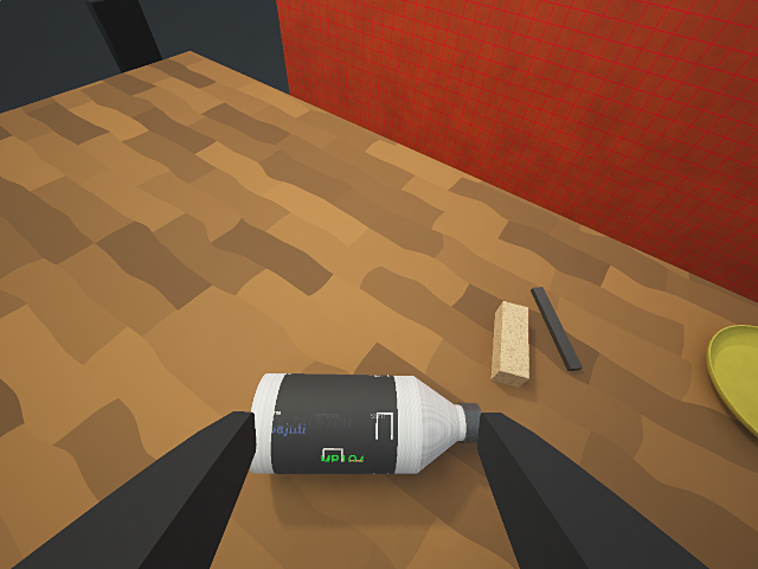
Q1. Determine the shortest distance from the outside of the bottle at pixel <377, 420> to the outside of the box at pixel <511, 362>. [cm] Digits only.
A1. 4.7

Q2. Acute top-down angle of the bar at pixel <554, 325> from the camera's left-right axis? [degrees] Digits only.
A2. 83

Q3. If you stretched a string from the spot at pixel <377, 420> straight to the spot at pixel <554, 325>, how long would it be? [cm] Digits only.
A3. 23.1

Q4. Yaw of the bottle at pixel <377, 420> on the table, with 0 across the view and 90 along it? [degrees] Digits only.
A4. 0

